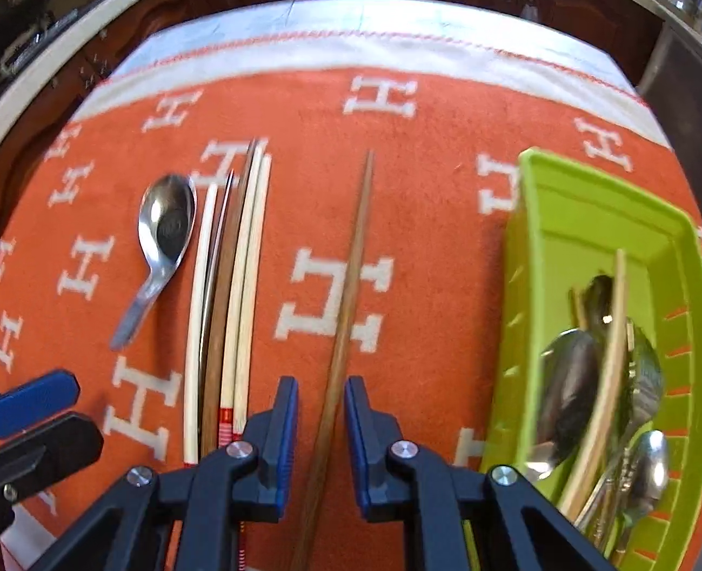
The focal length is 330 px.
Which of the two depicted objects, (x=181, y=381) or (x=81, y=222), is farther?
(x=81, y=222)

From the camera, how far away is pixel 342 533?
4.27 inches

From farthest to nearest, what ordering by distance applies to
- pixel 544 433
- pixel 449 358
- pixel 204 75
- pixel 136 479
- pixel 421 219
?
pixel 204 75 → pixel 421 219 → pixel 449 358 → pixel 544 433 → pixel 136 479

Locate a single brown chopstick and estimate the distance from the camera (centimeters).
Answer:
(348, 296), 14.7 centimeters

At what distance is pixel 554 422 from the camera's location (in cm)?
9.7

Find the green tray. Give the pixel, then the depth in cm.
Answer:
(586,198), 12.3 cm

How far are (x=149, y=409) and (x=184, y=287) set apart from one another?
66mm

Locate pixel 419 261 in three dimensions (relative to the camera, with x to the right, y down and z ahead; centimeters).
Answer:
(3.2, -1.1, 15.2)

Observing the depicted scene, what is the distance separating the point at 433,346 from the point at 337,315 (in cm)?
4.4

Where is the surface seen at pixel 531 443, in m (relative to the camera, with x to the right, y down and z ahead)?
(0.068, 0.057, 0.099)

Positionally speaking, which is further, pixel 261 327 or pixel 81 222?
pixel 81 222

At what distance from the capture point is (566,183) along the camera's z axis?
12.1 cm

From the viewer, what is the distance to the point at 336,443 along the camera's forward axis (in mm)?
124

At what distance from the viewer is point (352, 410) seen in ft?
0.334

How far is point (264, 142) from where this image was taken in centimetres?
19.0

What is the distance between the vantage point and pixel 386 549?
0.104 m

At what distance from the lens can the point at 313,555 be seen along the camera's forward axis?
105mm

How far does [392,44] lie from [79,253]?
30.0 cm

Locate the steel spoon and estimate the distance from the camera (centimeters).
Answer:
(164, 231), 16.6 centimeters

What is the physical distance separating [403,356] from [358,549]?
0.284 ft
